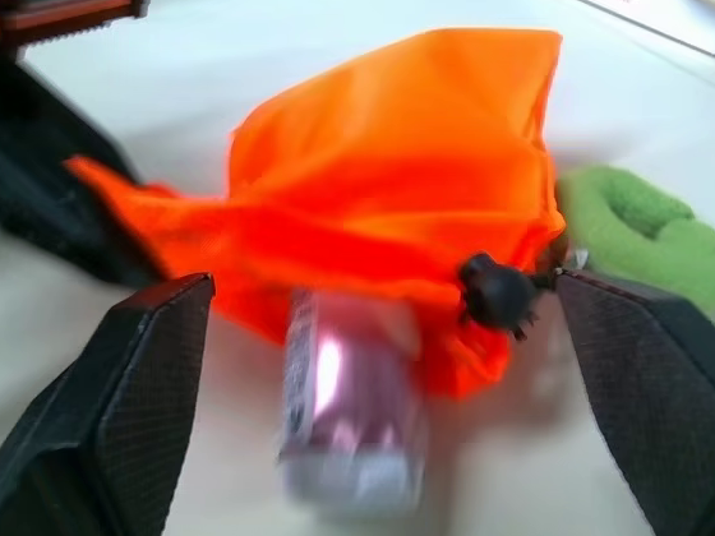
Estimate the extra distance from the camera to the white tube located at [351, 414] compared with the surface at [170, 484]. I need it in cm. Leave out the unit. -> 4
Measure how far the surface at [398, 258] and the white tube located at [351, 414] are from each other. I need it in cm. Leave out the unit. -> 4
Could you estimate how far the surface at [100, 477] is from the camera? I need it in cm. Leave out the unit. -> 6
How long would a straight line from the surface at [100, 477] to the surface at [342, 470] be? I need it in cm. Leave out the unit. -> 6
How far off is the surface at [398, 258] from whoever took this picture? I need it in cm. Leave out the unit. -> 12
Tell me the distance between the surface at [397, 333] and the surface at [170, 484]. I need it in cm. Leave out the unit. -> 6
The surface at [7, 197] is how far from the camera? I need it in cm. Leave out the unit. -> 11
